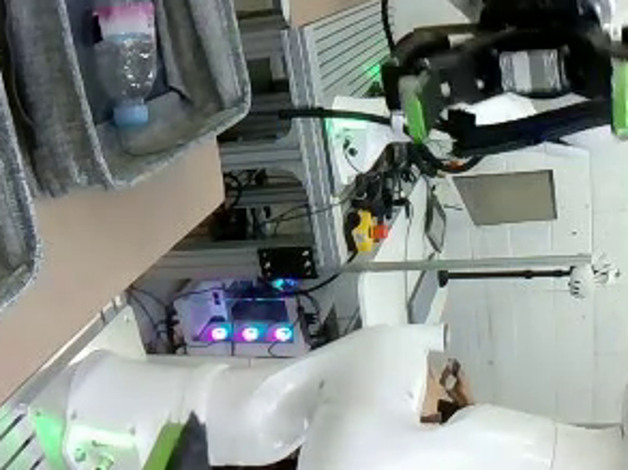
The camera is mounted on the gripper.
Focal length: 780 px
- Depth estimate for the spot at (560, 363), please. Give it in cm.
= 349.2
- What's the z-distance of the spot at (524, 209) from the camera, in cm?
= 282.4
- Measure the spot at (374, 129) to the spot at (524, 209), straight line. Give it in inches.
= 38.9
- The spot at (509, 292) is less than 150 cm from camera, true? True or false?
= False.
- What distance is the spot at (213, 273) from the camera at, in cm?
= 209.8
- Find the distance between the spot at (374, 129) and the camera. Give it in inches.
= 81.8
